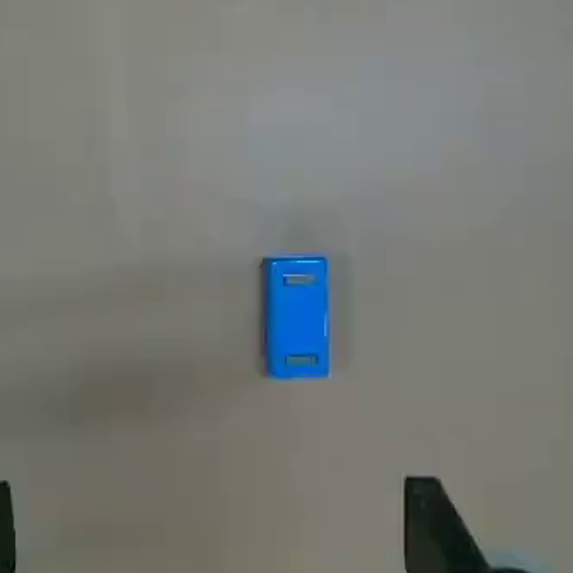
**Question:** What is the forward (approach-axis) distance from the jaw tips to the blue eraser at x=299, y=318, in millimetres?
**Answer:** 431 millimetres ahead.

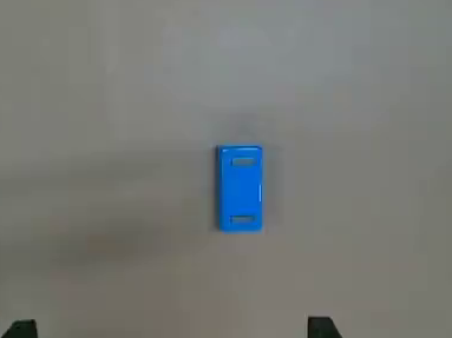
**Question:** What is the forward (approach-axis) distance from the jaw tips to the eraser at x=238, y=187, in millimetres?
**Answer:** 413 millimetres ahead.

